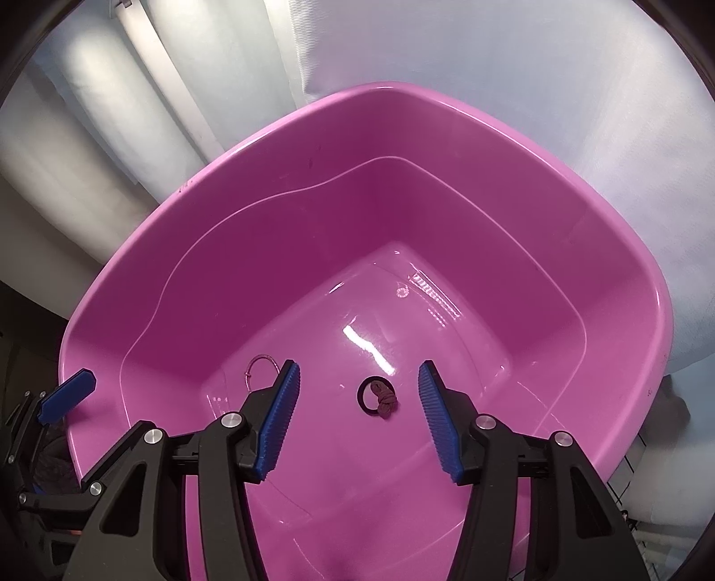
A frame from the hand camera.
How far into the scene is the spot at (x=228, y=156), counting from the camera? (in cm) roughly 14.2 cm
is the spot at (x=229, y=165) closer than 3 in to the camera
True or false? false
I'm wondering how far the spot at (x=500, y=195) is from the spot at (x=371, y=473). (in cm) roughly 25.3 cm
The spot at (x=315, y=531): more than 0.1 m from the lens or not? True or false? true
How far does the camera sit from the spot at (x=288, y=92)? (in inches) roughly 12.1 in
